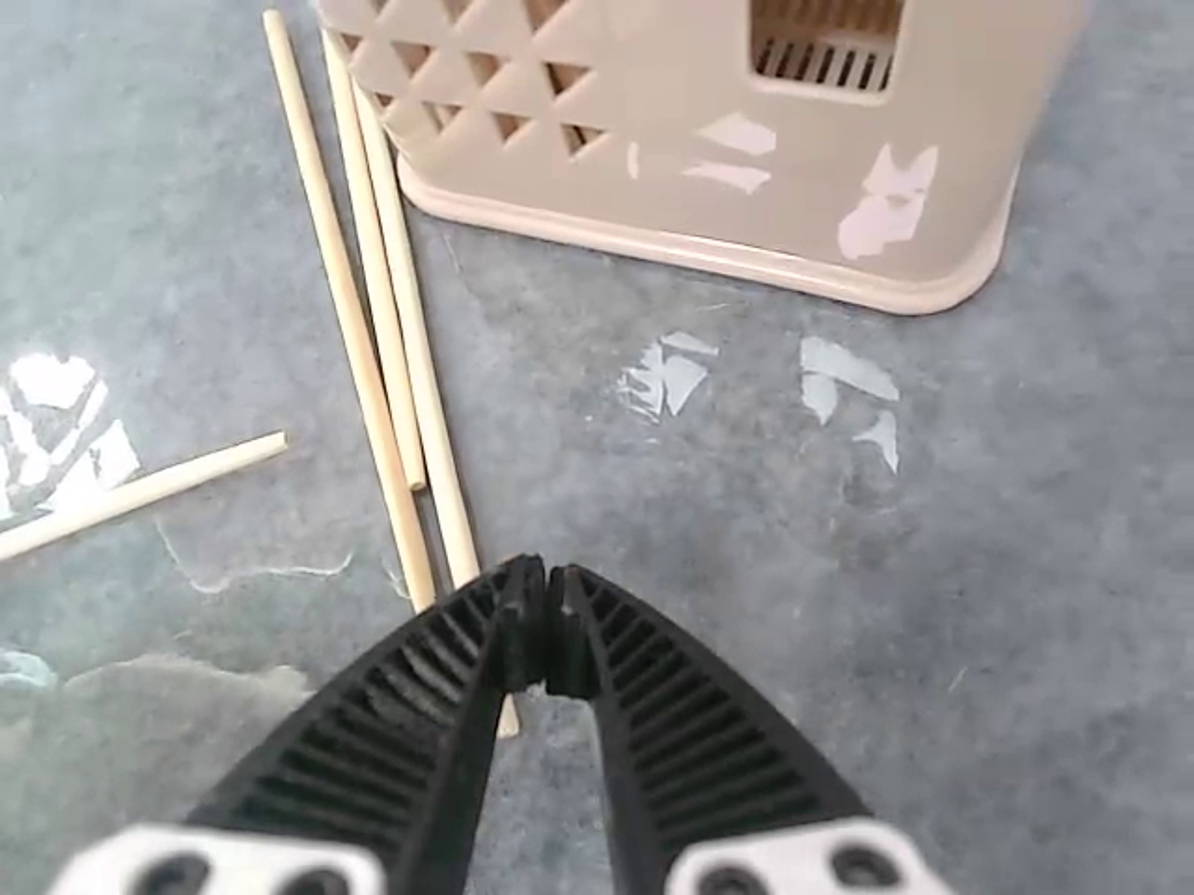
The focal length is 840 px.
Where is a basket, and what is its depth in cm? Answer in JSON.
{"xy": [747, 131], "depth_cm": 15.3}
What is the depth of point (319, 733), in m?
0.091
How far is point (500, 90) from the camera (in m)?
0.166
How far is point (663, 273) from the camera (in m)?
0.199
